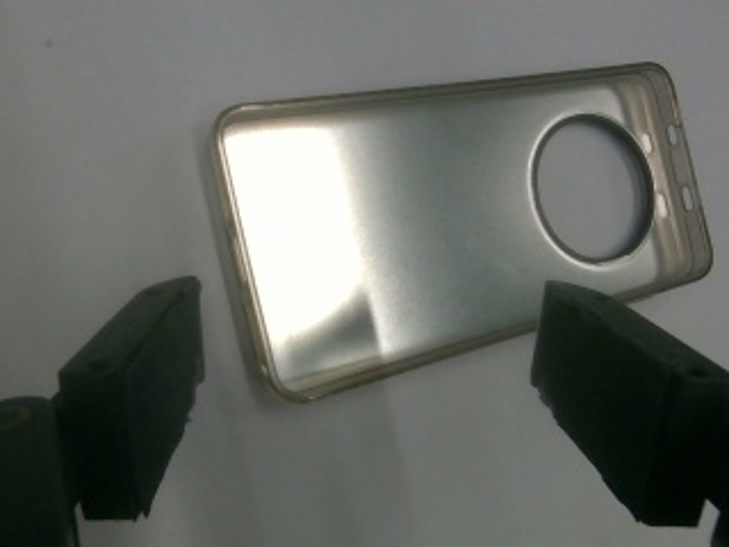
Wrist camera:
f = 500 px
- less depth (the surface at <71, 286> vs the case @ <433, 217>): the surface at <71, 286>
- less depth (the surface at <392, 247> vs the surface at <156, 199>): the surface at <156, 199>
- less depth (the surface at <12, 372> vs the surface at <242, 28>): the surface at <12, 372>
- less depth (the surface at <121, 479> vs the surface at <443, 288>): the surface at <121, 479>
